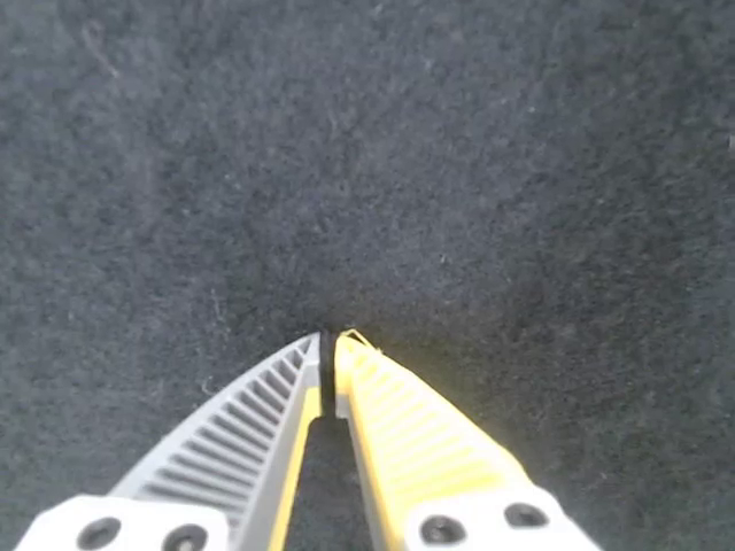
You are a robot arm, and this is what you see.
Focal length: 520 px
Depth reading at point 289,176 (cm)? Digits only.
9.7
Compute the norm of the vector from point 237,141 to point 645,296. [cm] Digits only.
8.8
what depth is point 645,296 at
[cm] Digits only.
10.9
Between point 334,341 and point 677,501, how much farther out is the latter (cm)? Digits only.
2.2
